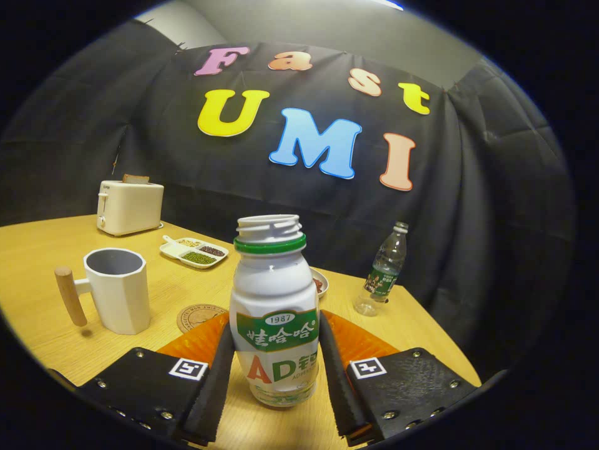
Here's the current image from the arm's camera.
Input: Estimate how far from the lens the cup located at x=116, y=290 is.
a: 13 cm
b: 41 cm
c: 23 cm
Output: a
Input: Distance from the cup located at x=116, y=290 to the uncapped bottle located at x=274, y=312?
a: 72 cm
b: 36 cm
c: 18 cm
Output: c
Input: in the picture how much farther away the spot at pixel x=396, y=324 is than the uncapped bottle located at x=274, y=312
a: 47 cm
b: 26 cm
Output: b
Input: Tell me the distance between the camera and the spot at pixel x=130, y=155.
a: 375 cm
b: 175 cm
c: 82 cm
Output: c
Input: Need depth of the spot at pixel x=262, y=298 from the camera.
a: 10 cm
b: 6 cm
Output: a
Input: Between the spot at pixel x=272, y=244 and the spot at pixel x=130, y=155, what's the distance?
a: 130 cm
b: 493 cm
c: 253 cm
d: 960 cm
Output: a
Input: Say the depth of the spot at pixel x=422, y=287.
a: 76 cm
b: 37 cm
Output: a
